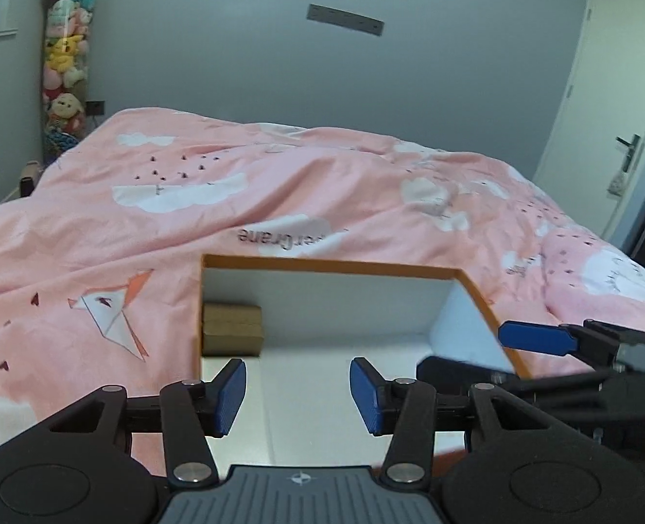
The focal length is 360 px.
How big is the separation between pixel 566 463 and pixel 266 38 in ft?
5.95

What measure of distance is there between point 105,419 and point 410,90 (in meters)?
2.01

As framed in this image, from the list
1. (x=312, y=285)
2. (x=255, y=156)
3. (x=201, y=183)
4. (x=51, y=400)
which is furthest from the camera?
(x=255, y=156)

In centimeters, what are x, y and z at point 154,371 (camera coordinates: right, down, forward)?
(-15.0, 9.7, 29.3)

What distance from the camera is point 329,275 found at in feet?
1.19

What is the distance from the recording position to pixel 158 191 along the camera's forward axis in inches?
20.16

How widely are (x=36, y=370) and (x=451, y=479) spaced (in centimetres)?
30.9

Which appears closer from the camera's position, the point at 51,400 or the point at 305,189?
the point at 51,400

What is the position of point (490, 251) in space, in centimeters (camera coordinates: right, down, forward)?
(35.6, -2.7, 71.7)

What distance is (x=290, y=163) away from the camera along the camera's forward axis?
59.0 cm

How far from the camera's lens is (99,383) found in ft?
0.82

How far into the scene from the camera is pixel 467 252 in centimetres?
67.7

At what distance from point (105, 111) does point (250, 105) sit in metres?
0.72

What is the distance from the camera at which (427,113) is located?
1856 millimetres

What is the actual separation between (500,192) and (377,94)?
0.95 metres

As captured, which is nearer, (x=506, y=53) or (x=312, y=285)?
(x=312, y=285)

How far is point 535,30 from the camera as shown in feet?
5.33

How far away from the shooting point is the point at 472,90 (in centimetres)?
181.3

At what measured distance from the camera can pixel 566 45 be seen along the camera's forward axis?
1685mm

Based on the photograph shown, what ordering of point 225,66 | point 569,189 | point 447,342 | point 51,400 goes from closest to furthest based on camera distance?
point 51,400
point 447,342
point 225,66
point 569,189

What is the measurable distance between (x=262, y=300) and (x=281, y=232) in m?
0.18

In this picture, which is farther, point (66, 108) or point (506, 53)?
point (506, 53)

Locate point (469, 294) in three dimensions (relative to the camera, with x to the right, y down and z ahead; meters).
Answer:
(0.171, 0.036, 0.397)
